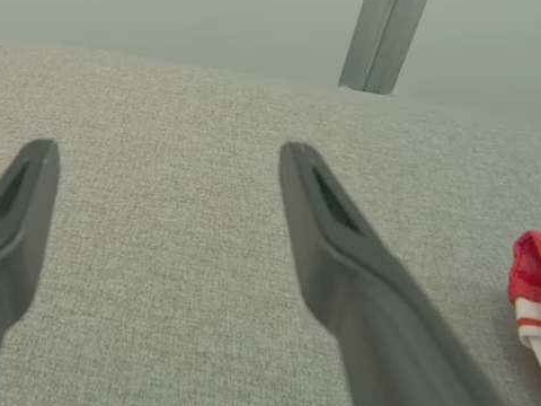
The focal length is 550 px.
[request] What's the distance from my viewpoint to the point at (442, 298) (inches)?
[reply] 11.6 in
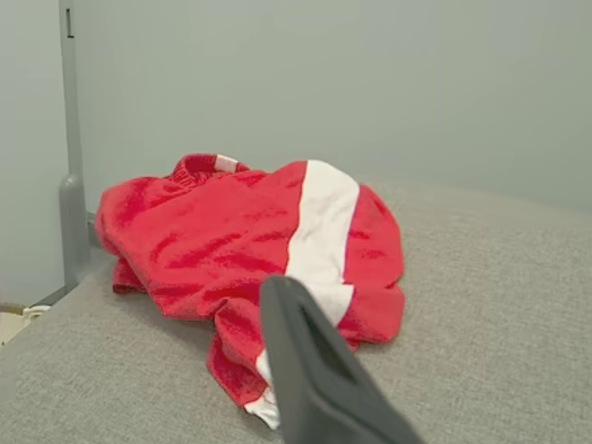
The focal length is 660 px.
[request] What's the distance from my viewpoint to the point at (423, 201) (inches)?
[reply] 22.2 in
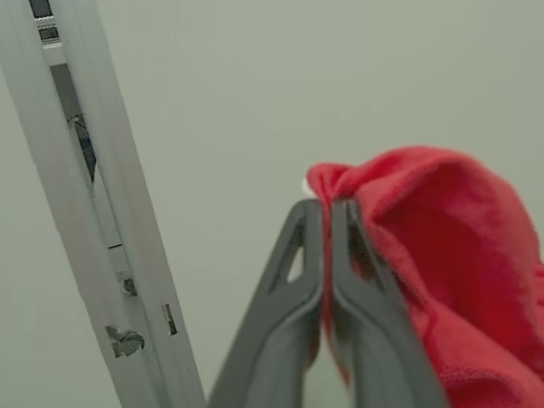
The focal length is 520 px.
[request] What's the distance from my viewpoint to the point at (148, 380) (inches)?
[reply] 21.1 in
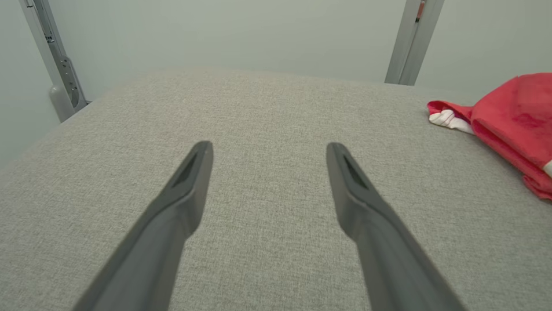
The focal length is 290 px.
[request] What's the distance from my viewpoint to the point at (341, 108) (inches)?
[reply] 14.2 in
